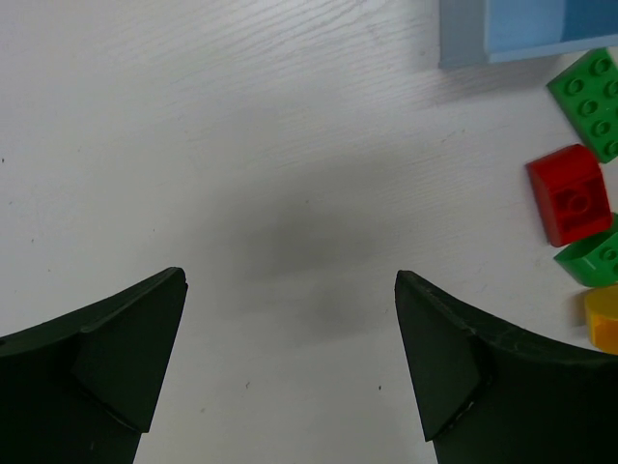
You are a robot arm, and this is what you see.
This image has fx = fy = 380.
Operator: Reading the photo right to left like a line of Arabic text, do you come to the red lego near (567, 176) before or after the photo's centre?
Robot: Before
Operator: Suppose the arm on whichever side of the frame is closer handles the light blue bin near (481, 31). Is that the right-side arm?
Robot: Yes
